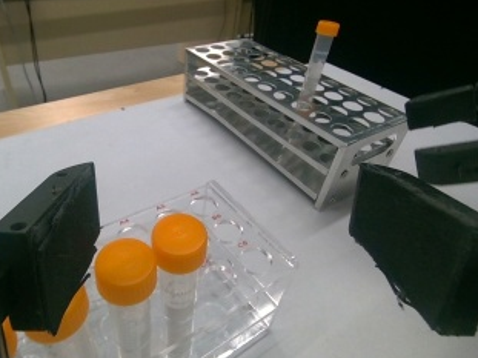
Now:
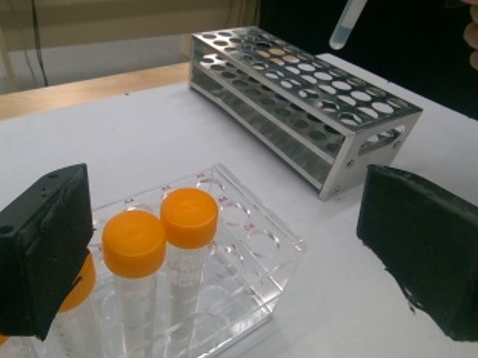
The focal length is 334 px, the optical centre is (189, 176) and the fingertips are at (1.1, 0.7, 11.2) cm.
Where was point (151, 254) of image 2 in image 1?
[142, 282]
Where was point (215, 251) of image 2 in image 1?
[210, 269]
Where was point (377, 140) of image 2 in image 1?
[370, 149]
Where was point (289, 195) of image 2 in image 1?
[285, 206]
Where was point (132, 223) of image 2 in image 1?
[124, 252]
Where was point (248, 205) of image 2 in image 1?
[241, 221]
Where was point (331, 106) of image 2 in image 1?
[324, 117]
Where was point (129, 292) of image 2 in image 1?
[124, 315]
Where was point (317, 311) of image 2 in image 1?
[314, 323]
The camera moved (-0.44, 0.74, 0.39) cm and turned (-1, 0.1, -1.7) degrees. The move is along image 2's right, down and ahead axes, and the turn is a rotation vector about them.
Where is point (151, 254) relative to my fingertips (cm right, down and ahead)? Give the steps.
In image 1: (142, 282)
Lens distortion: small
With the camera's turn undone = (142, 282) rotated by (1, -0.1, 1.7) degrees = (139, 274)
Disparity in y = 274 − 254 = 20 px
Pixels from centre = 274 − 176 = 98 px
Depth = (focal length × move down − pixels from centre × move ahead) / disparity = (334 × 0.74 − 98 × 0.39) / 20 = (247.16 − 38.22) / 20 = 208.94 / 20 = 10.4 cm
Right of the camera = (x − centre x) × depth / focal length = (151 − 189) × 10.4 / 334 = -1.2 cm
Down from the camera = (y − centre y) × depth / focal length = (254 − 176) × 10.4 / 334 = 2.4 cm
From the fingertips = (right, down, depth) − fingertips = (-1.2, 2.4, 10.4) − (1.1, 0.7, 11.2) = (-2.3, 1.7, -0.8) cm
Is that point where the fingertips would close? maybe
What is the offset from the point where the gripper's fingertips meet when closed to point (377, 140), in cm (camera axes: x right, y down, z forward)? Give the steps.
In image 1: (370, 149)
Lens distortion: small
With the camera's turn undone = (370, 149) rotated by (1, -0.1, 1.7) degrees = (370, 149)
Disparity in y = 149 − 140 = 9 px, too small to triangulate
Estimated depth ≈ 30.2 cm
Right of the camera ≈ 17.2 cm
Down from the camera ≈ -3.2 cm
From the fingertips = (right, down, depth) − fingertips = (17.2, -3.2, 30.2) − (1.1, 0.7, 11.2) = (16.1, -3.9, 19.0) cm
Is that point where the fingertips would close? no
